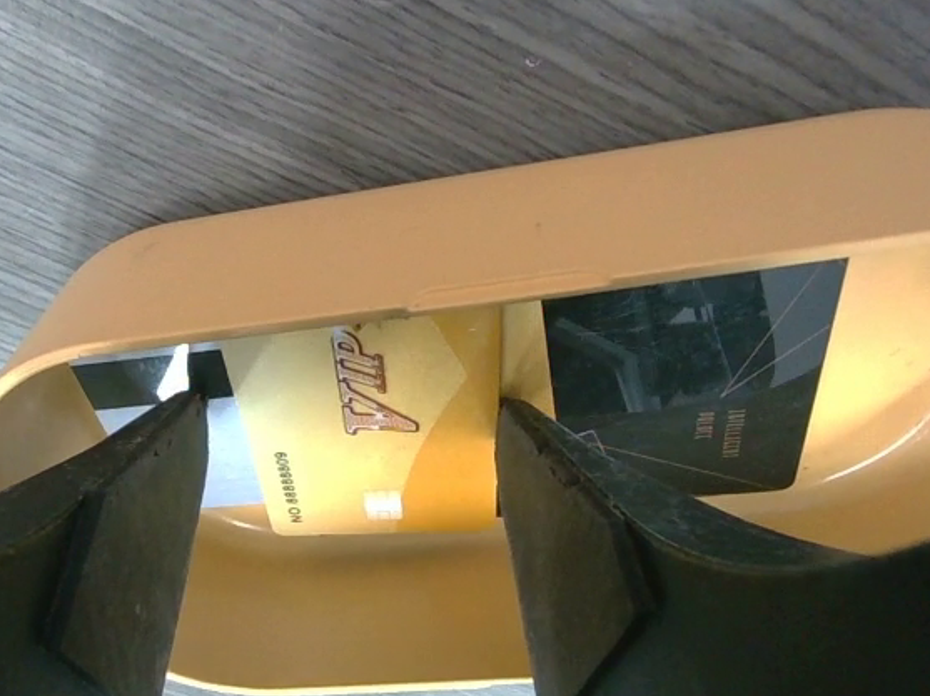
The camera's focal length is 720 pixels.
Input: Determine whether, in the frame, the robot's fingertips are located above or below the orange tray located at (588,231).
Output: Below.
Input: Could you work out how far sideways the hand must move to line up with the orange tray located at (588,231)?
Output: Right: 3.4 centimeters.
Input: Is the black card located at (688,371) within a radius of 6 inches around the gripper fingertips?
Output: Yep.
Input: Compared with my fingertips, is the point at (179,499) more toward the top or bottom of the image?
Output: Bottom.
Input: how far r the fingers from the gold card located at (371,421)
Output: 0.6 centimeters.
